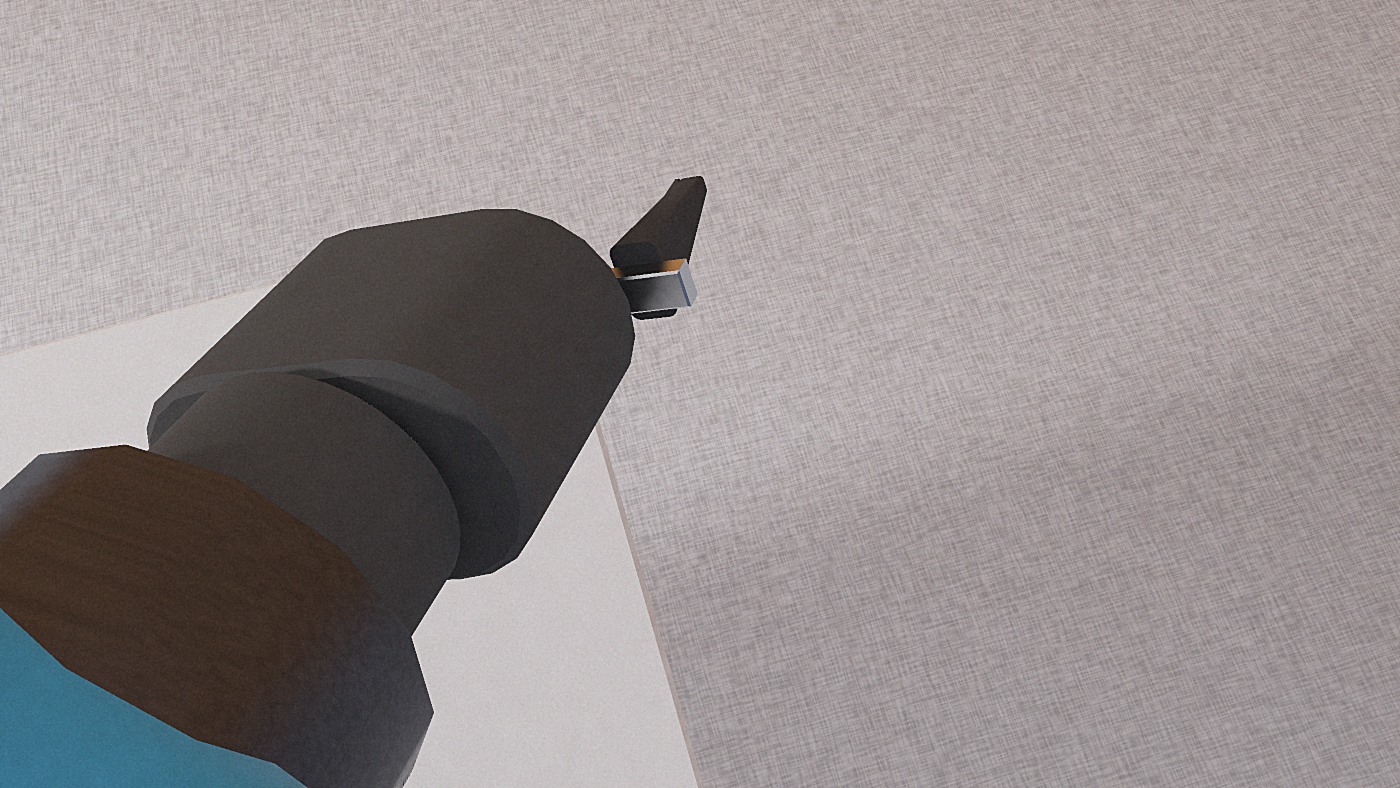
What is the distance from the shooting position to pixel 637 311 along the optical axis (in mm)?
281

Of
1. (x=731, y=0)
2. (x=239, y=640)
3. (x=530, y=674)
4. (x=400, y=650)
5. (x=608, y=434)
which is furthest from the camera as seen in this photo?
(x=731, y=0)

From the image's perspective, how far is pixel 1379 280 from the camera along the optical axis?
1.281 meters

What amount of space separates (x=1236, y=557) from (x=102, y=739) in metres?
1.168

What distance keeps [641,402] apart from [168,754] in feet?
3.564

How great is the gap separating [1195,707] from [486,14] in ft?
3.213

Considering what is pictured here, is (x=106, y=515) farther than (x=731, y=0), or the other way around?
(x=731, y=0)

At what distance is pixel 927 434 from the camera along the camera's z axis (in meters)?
1.226

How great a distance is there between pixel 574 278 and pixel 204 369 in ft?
0.235

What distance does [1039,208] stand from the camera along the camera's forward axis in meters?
1.316

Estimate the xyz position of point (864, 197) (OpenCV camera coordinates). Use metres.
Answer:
(0.165, -0.197, 1.323)

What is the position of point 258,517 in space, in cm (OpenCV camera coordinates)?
(-6.3, 1.8, 18.9)

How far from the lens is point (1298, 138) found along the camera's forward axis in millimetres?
1343

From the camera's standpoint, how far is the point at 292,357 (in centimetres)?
23.8

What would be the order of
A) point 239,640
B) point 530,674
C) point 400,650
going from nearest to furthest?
1. point 239,640
2. point 400,650
3. point 530,674

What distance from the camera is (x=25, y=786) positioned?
0.141 metres

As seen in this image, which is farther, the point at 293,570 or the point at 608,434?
the point at 608,434

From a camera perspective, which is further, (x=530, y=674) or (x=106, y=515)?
(x=530, y=674)

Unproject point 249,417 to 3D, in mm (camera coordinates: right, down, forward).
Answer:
(-75, 4, 219)

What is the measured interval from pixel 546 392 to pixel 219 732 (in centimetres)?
9.3

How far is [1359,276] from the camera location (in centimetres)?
128.3

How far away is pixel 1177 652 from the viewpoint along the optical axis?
1.147m

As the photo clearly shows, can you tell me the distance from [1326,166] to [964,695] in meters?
0.663
